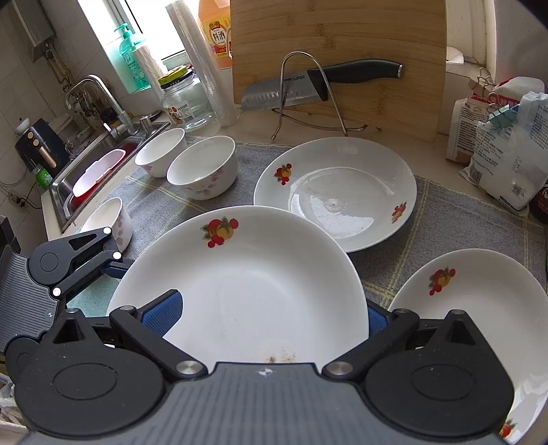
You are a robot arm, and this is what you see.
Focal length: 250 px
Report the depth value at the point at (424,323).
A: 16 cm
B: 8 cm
B
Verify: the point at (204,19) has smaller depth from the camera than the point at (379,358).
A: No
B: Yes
A
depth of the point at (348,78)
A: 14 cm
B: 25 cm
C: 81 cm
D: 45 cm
B
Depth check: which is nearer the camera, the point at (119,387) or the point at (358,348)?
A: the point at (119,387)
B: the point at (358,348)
A
